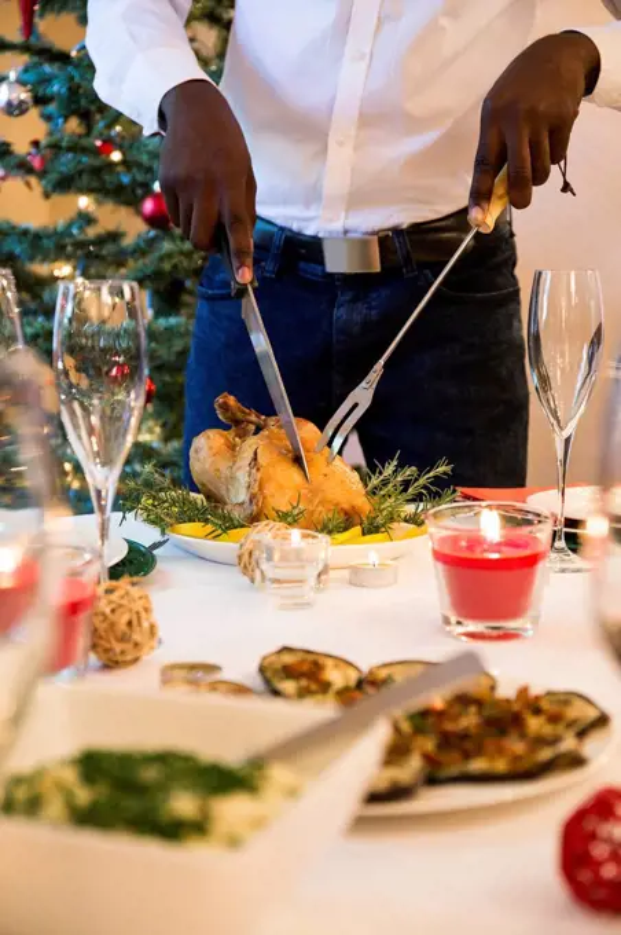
To fit around the small glass tumbler at (489, 568), the fingers should spread 0.09 m.
At full length, the champagne flute at (563, 369) measures close to 0.24 m.
In this photo, of the small glass tumbler at (489, 568) and the champagne flute at (563, 369), the more distant one is the champagne flute.
The carving knife at (264, 355) lies at roughly 1.55 m from the camera.
From the image, the width of the champagne flute at (563, 369) is estimated at 0.05 m.
